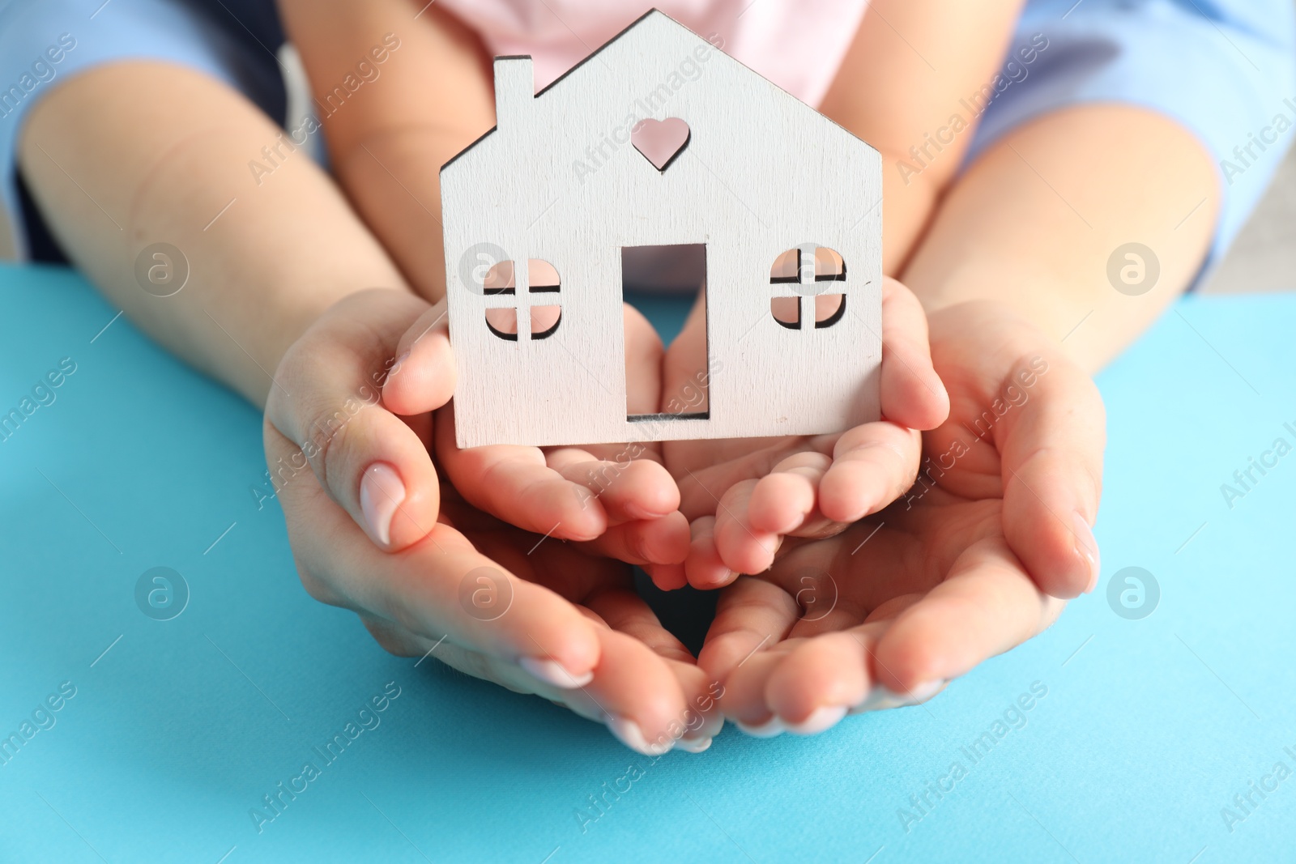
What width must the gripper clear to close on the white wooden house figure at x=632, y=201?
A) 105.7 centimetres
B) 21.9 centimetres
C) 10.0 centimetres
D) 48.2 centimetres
C
